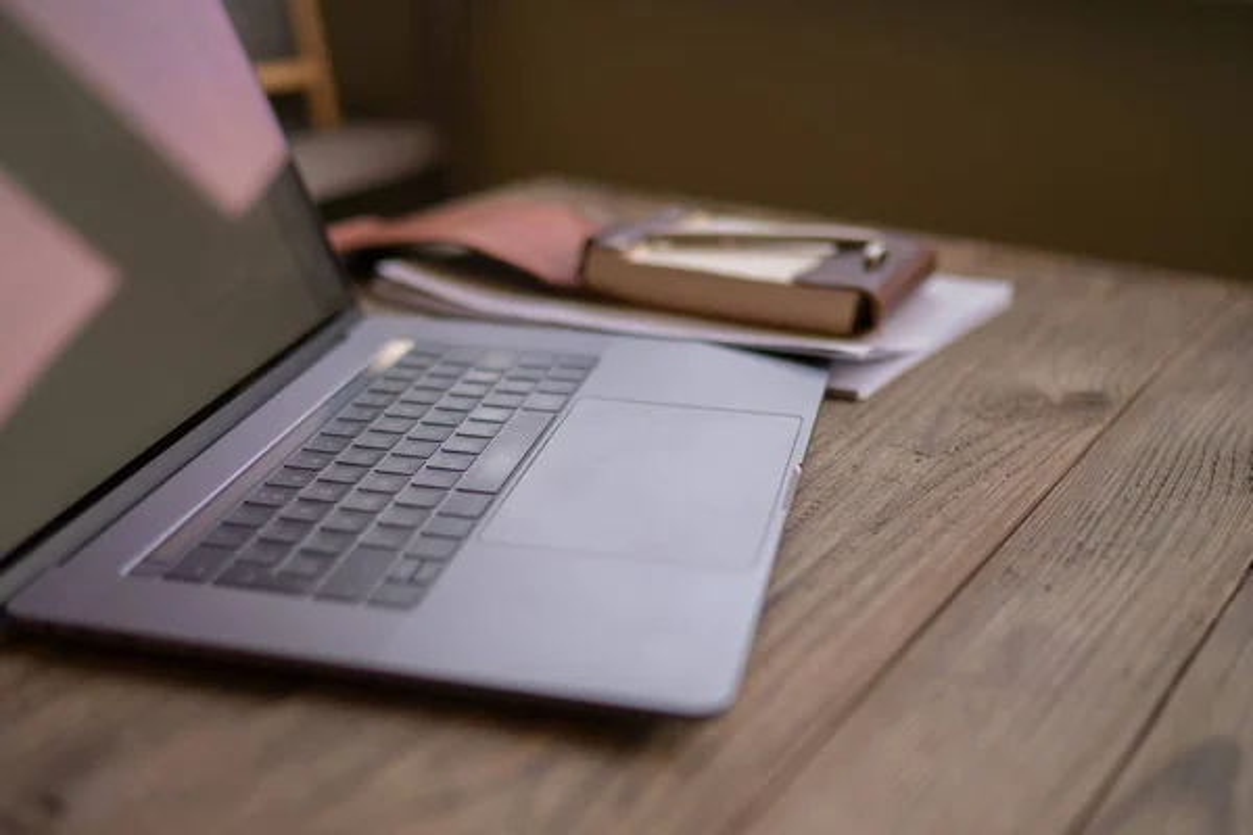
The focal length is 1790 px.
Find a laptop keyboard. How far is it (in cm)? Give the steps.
Location: (385, 481)
Edges: (147, 577), (585, 355)
Apparent span = sqrt((585 - 147)^2 + (577 - 355)^2) = 491 px
Real span: about 18.5 cm
Distance = focal length * real span / apparent span = 1790 * 18.5 / 491 = 67.4 cm
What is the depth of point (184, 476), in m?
0.68
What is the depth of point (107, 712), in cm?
59.1
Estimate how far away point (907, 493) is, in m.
0.71
